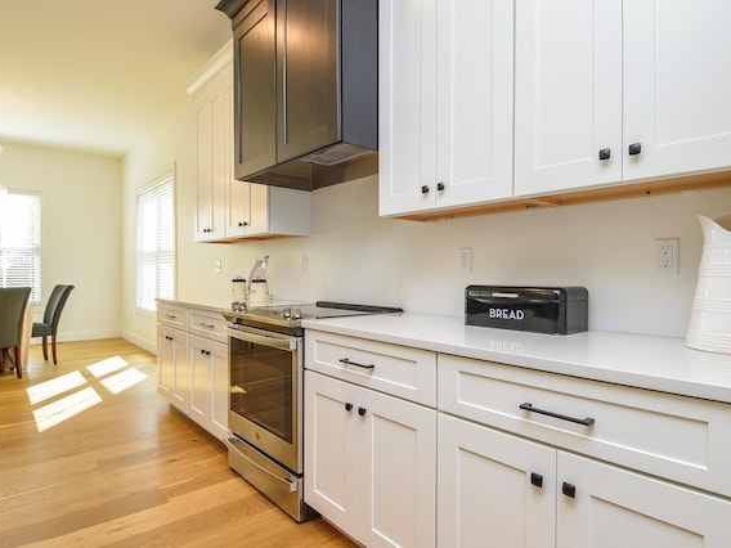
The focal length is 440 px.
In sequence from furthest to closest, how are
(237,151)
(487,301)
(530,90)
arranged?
1. (237,151)
2. (487,301)
3. (530,90)

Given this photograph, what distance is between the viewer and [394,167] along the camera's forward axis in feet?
6.11

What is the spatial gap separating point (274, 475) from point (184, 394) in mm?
1361

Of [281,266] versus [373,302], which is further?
[281,266]

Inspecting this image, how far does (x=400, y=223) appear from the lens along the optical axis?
7.52 ft

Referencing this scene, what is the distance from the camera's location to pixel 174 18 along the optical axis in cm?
310

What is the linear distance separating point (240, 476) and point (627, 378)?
2.08 m

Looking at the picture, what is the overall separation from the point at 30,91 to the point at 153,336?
2.94 metres

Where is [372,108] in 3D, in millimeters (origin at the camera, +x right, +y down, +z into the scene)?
(31, -715, 1925)

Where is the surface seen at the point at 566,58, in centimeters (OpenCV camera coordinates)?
(60, -64, 131)

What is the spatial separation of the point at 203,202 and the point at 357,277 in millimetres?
1750

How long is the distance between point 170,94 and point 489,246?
398 centimetres

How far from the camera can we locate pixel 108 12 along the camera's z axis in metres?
3.01

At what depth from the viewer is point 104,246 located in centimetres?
691

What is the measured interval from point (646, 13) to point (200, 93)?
330cm

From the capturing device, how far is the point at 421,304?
219 cm

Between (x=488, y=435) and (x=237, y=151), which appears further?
(x=237, y=151)

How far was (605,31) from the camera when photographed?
1222 mm

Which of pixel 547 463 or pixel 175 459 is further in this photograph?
pixel 175 459

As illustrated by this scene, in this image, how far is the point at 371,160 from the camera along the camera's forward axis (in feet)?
7.25

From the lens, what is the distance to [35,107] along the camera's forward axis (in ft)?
15.8

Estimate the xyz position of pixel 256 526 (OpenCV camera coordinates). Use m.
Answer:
(-0.47, 1.09, 1.93)

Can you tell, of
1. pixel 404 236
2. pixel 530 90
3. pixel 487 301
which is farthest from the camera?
pixel 404 236
